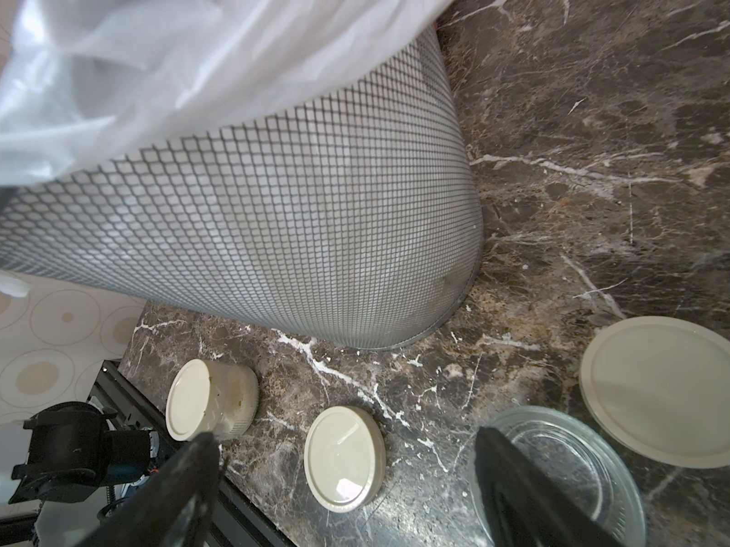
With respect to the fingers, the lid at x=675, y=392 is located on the right.
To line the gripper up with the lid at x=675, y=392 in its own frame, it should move 19 centimetres to the right and 5 centimetres down.
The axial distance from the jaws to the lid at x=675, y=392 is 7 centimetres.
